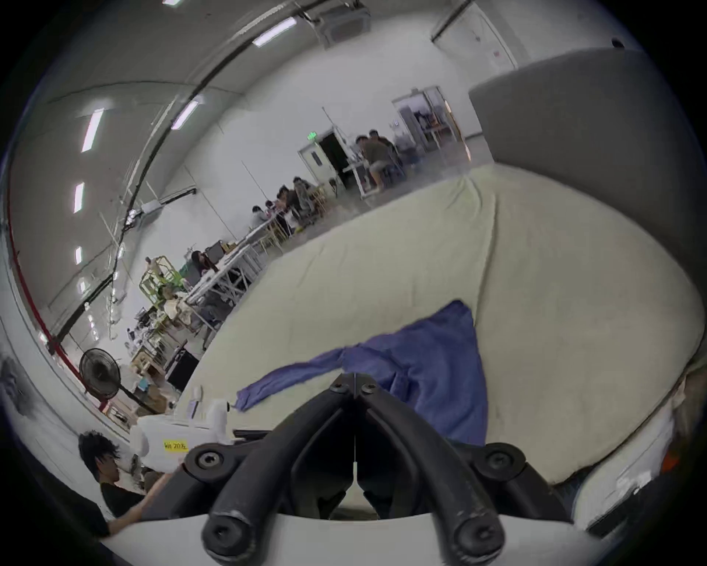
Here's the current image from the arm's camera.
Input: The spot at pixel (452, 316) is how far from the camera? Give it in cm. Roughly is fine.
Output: The depth is 41 cm.
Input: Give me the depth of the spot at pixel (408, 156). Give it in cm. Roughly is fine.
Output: Close to 508 cm.
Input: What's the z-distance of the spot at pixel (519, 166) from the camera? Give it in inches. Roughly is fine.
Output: Its depth is about 30 in.
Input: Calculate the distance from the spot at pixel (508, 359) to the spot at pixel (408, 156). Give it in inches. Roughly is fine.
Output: It comes to 244 in.
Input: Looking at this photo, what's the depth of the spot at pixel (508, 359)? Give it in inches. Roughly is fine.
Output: I'd estimate 11 in.
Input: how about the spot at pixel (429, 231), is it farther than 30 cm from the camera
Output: Yes
